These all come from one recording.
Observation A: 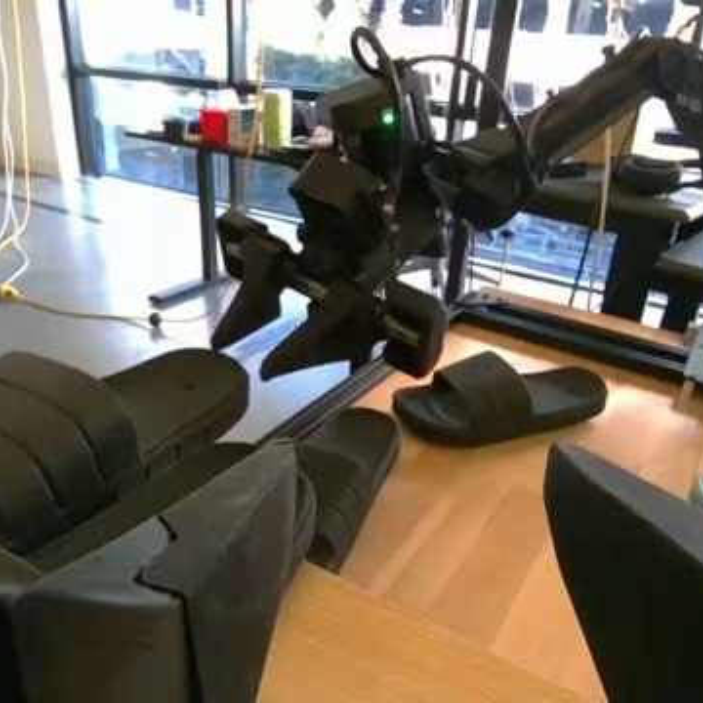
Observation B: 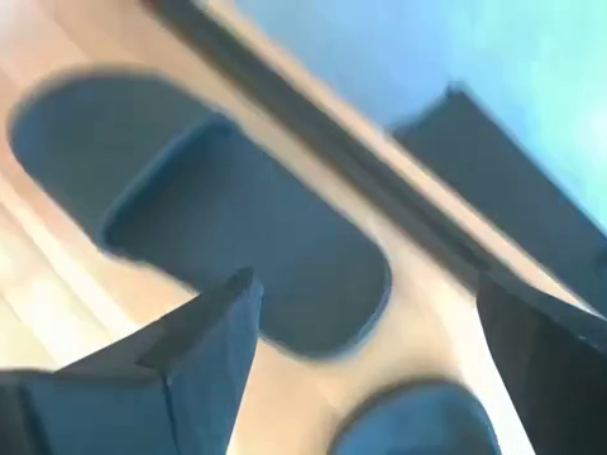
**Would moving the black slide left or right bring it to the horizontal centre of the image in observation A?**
Left.

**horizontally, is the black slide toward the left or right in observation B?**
Left.

